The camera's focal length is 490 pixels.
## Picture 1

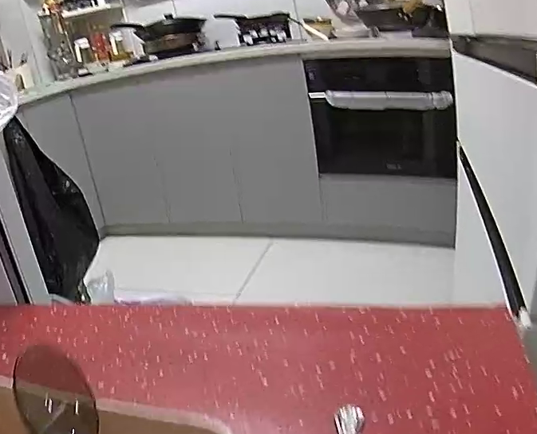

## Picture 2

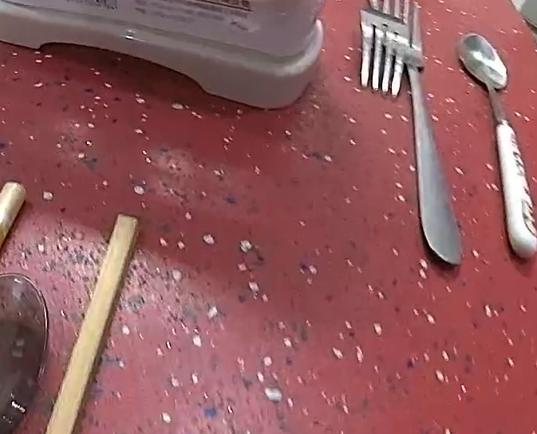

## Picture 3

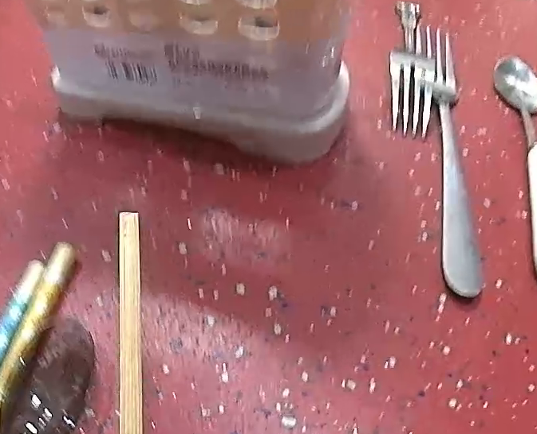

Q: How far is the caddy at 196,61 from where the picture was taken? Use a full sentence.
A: Relative to the camera, the caddy at 196,61 sits at a depth of 0.7 ft.
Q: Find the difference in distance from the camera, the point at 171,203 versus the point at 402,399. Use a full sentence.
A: In this image, the point at 171,203 is behind the point at 402,399 by roughly 0.2 ft.
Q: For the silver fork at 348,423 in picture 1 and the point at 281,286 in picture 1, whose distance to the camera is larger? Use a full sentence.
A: Of the silver fork at 348,423 in picture 1 and the point at 281,286 in picture 1, the more distant from the viewpoint is the point at 281,286 in picture 1.
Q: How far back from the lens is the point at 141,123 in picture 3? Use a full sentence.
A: The photo places the point at 141,123 in picture 3 at a depth of 0.8 ft.
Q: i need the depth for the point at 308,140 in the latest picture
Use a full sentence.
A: Seen from the camera, the point at 308,140 in the latest picture lies at a depth of 0.7 ft.
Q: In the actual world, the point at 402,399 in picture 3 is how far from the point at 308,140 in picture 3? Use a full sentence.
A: The estimated distance from the point at 308,140 in picture 3 to the point at 402,399 in picture 3 is 0.4 ft.
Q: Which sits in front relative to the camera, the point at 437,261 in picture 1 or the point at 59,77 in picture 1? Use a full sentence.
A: Of the point at 59,77 in picture 1 and the point at 437,261 in picture 1, the one nearer the lens is the point at 437,261 in picture 1.
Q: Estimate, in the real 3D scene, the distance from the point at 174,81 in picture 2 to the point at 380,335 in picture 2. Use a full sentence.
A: The estimated distance from the point at 380,335 in picture 2 to the point at 174,81 in picture 2 is 0.4 ft.
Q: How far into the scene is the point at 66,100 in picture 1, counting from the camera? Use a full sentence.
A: The distance from the camera to the point at 66,100 in picture 1 is 6.7 ft.
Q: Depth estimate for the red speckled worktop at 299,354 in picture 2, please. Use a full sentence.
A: Along the camera's viewing axis, the red speckled worktop at 299,354 in picture 2 is 0.5 ft out.
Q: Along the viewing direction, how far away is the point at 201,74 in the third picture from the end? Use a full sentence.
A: Seen from the camera, the point at 201,74 in the third picture from the end lies at a depth of 6.1 ft.
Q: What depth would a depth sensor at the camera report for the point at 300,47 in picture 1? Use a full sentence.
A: The estimated depth of the point at 300,47 in picture 1 from the camera is 5.7 ft.
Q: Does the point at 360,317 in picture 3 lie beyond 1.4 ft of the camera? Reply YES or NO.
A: NO
